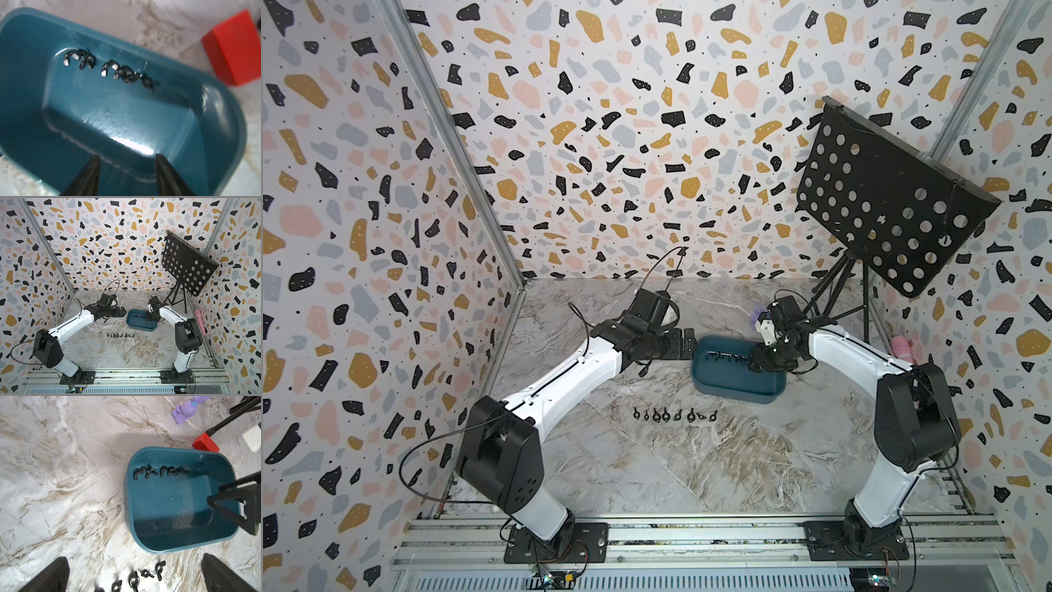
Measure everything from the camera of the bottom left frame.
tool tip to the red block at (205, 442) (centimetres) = 32
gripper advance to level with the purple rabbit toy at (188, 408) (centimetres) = 27
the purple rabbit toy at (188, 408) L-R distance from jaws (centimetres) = right 12
